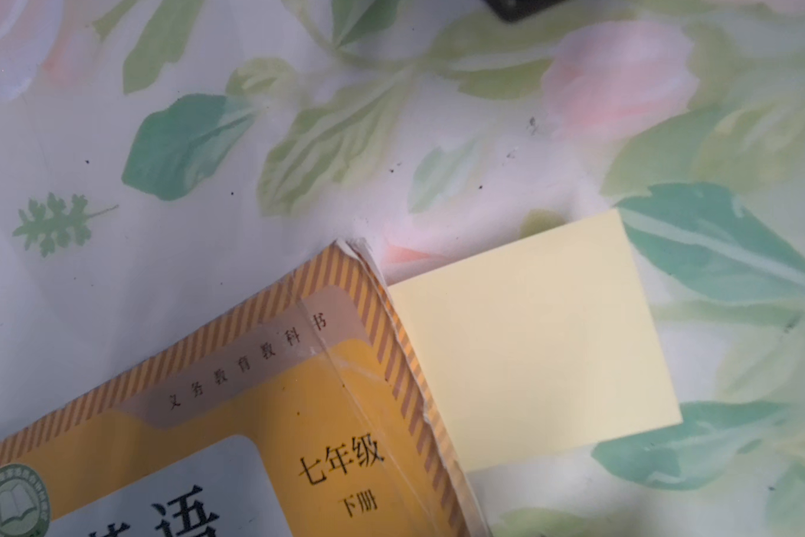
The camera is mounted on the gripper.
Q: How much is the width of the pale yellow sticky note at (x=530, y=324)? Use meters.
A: ~0.061 meters.
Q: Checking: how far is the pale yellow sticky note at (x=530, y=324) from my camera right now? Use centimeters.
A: ~10.9 centimeters.
